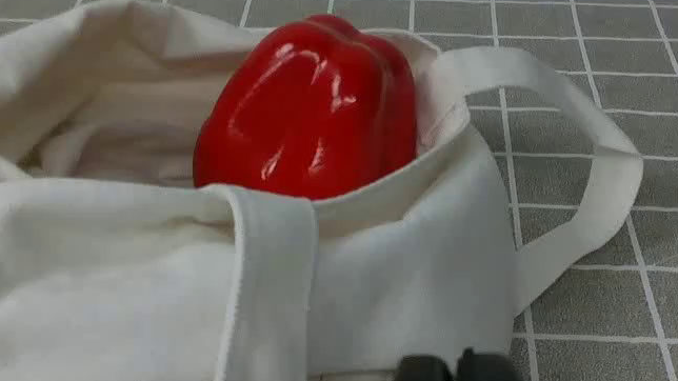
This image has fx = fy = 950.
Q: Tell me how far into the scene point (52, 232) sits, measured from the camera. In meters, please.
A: 0.253 m
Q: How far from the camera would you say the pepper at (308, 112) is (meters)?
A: 0.326 m
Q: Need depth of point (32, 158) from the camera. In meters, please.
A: 0.348 m
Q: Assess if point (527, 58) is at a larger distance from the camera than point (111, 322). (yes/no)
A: yes
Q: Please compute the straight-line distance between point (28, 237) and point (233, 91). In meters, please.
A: 0.115 m
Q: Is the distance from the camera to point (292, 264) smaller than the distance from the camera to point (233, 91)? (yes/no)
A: yes
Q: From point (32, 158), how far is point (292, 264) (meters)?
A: 0.138 m
